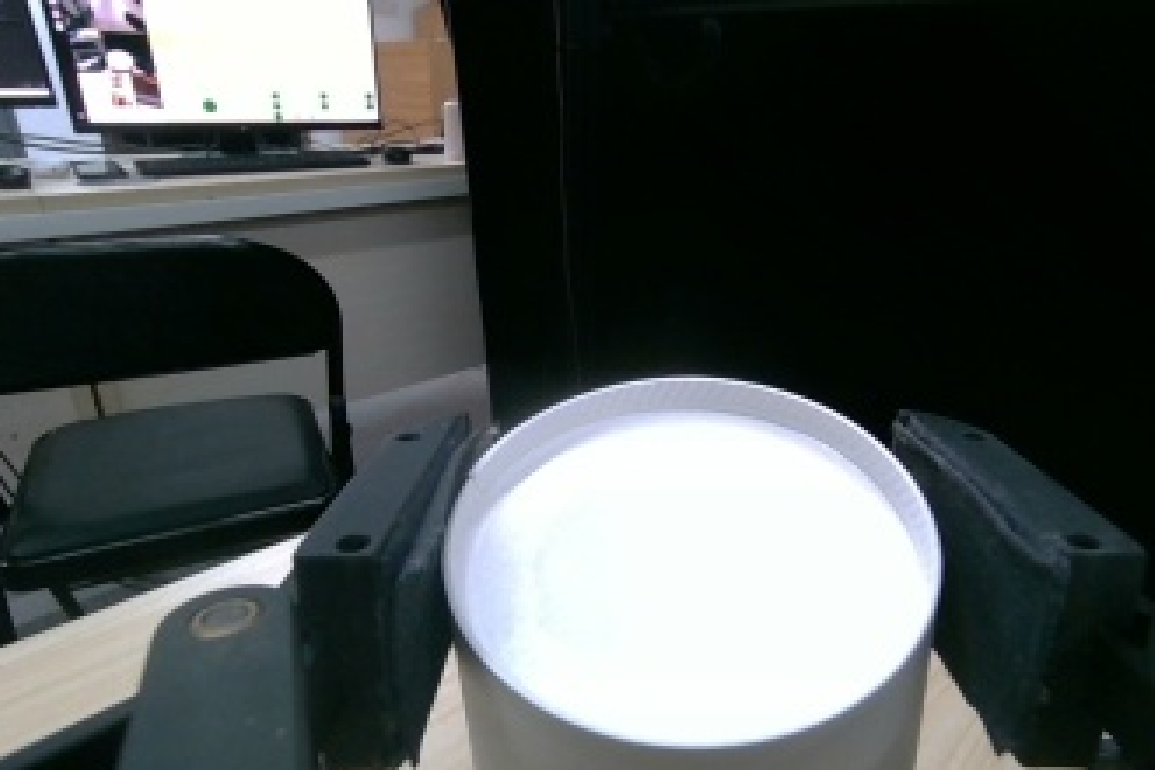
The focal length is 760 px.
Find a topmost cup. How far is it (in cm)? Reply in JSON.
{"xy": [691, 526], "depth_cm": 9.1}
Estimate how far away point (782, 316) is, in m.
1.294
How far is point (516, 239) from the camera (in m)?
1.483
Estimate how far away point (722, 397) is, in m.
0.110
